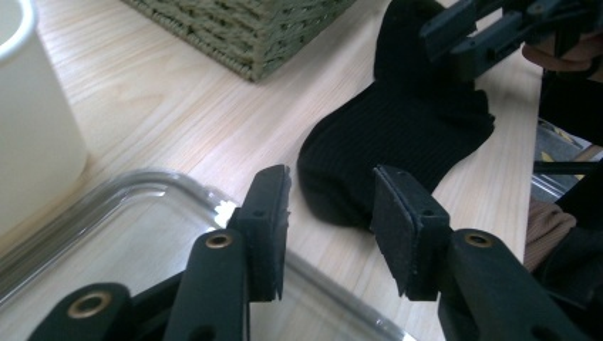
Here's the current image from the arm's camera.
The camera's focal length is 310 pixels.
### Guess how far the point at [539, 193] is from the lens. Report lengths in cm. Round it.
120

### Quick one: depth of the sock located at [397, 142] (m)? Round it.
0.20

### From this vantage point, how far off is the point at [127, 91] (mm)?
179

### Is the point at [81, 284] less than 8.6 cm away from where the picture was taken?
no

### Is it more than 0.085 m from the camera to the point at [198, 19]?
yes

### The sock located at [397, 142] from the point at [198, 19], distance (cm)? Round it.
15

